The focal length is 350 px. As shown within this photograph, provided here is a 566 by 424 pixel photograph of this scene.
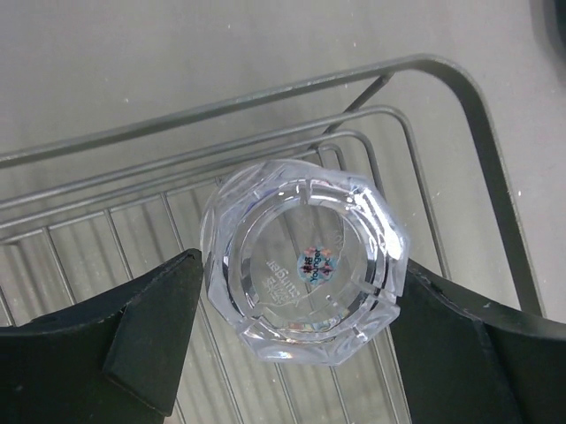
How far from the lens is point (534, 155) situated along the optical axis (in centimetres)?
25.3

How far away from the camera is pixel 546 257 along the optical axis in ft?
0.85

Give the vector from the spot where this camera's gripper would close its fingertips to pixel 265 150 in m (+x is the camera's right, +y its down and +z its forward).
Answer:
(-0.015, -0.058, 0.068)

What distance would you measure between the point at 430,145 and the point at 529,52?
0.10 meters

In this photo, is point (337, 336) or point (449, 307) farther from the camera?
point (337, 336)

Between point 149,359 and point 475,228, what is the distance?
9.15 inches

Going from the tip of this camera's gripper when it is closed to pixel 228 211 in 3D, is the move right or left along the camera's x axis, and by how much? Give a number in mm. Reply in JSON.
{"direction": "left", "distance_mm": 19}

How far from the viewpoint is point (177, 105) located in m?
0.20

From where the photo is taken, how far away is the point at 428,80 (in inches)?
9.23

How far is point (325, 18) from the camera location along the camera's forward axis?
22.0 cm

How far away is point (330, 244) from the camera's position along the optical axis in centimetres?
11.1

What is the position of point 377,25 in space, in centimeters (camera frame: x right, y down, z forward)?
(5.9, -12.4, 22.6)

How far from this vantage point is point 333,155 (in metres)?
0.23

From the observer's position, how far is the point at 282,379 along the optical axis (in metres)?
0.22

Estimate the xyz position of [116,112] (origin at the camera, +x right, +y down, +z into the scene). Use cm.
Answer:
(-9.9, -5.8, 19.9)

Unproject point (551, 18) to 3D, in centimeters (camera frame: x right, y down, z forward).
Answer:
(19.2, -14.2, 24.9)

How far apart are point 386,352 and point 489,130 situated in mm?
175

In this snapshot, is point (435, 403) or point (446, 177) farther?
point (446, 177)

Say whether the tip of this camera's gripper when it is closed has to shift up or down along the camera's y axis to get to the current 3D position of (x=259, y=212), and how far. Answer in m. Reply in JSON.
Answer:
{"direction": "up", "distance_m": 0.019}

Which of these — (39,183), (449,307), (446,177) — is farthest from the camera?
(446,177)

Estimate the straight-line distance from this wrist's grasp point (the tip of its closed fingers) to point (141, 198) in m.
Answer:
0.11

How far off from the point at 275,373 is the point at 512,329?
18.8 centimetres

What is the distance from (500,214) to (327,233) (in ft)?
0.21

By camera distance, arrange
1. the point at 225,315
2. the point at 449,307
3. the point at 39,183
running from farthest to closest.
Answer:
the point at 39,183 → the point at 225,315 → the point at 449,307

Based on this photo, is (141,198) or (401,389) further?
(401,389)

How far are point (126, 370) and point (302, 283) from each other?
5.4 cm

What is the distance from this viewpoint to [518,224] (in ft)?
0.39
